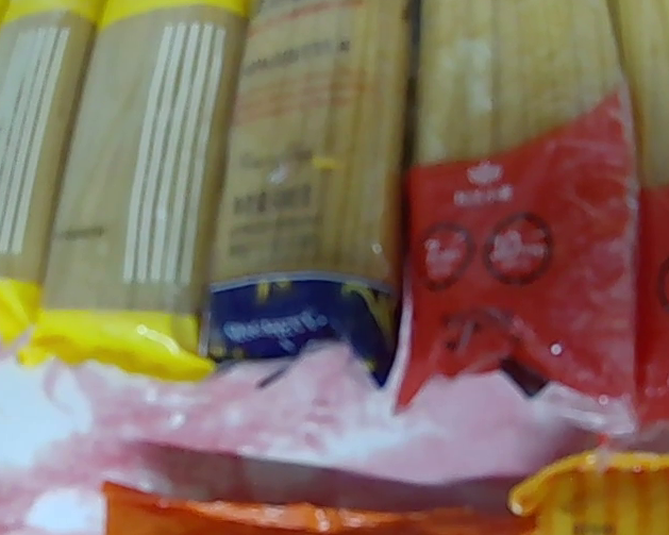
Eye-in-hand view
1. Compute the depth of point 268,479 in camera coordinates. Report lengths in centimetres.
30.9
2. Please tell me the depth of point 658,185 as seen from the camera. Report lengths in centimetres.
19.8
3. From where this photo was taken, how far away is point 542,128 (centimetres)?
20.8
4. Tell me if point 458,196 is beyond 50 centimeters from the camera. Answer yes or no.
No
